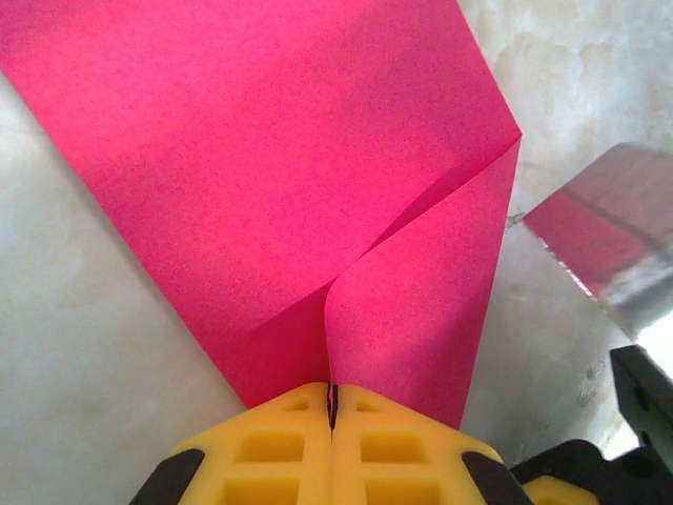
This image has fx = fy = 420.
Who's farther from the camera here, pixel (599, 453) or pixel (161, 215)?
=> Pixel (599, 453)
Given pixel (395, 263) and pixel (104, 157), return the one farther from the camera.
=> Pixel (395, 263)
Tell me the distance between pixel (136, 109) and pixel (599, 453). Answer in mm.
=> 124 mm
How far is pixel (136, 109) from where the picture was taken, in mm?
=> 73 mm
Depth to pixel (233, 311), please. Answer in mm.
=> 84 mm
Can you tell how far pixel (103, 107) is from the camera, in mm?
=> 71 mm
